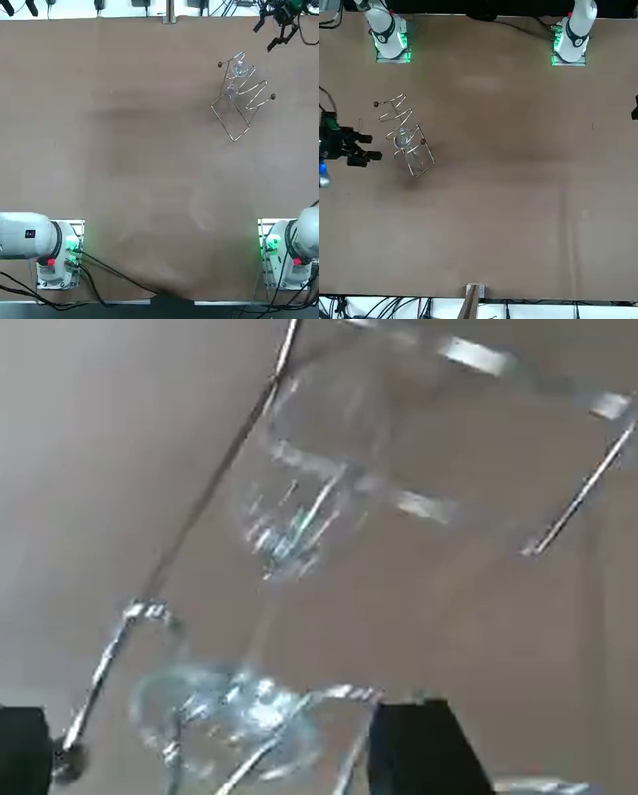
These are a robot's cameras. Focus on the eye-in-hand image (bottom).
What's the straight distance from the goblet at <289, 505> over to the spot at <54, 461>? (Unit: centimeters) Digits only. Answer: 18.1
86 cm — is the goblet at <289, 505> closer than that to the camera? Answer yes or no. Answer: Yes
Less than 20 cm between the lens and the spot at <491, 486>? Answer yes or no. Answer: No
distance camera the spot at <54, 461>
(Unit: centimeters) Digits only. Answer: 54.8
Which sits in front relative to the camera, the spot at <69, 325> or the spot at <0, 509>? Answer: spot at <69, 325>
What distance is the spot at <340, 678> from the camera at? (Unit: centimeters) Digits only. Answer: 64.7
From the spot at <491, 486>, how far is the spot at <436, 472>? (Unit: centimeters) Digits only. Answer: 3.4
